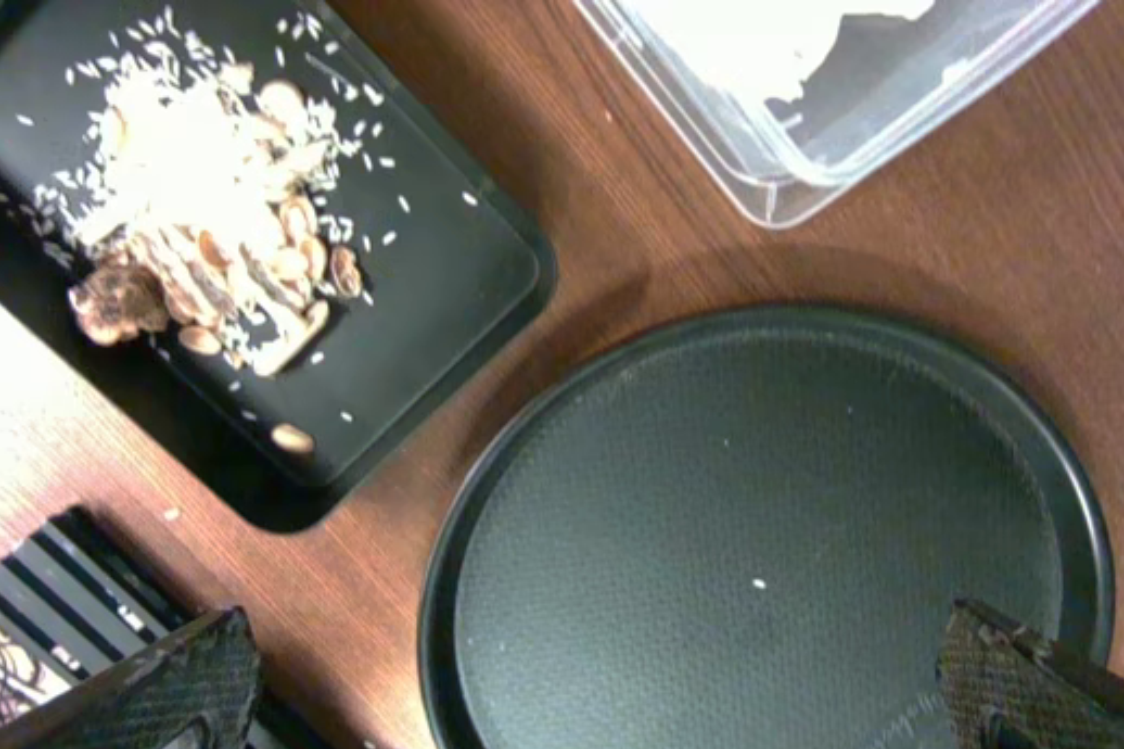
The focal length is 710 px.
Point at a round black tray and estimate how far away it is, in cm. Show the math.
Position in the image: (764, 500)
Endpoints: (439, 543), (1109, 543)
Span in the image = 1109 - 439 = 670 px
True span: about 34.4 cm
Depth = focal length * true span / span in the image = 710 * 34.4 / 670 = 36.5 cm
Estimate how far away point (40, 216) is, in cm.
32.3
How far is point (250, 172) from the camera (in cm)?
32.1
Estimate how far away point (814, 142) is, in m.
0.329
